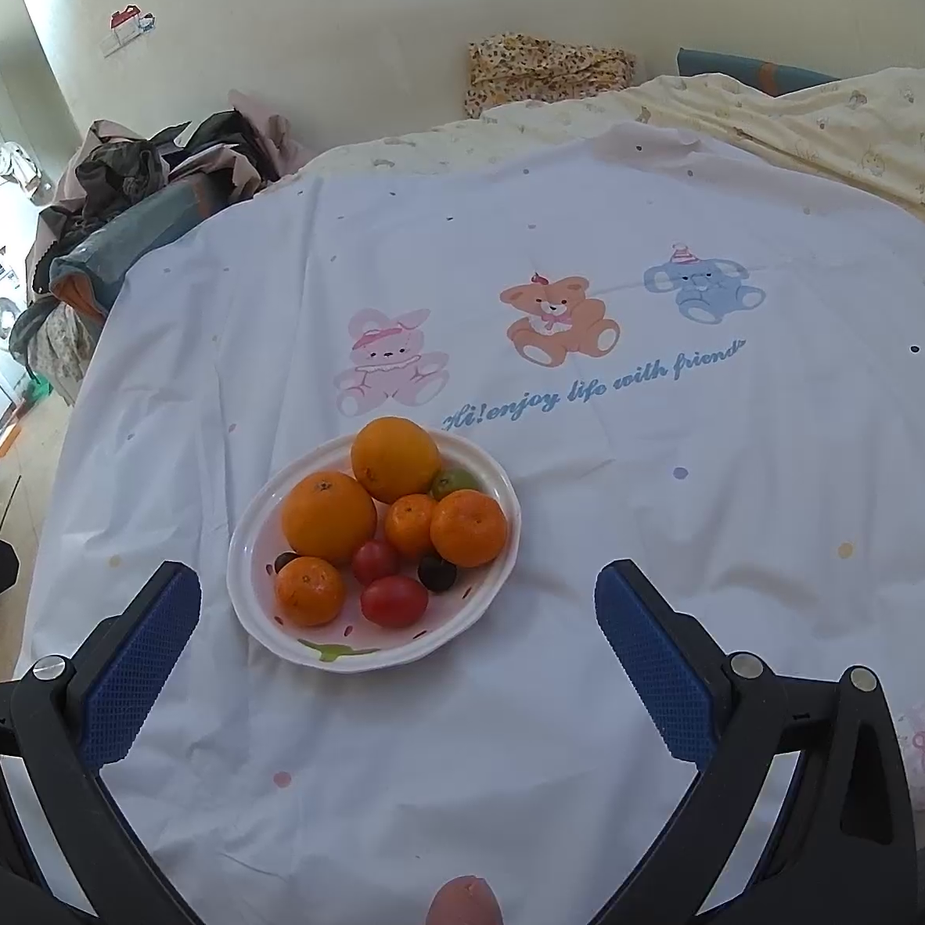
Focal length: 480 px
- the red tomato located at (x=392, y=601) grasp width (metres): 0.04
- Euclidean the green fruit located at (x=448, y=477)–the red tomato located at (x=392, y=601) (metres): 0.09
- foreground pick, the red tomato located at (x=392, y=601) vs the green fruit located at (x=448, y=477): red tomato
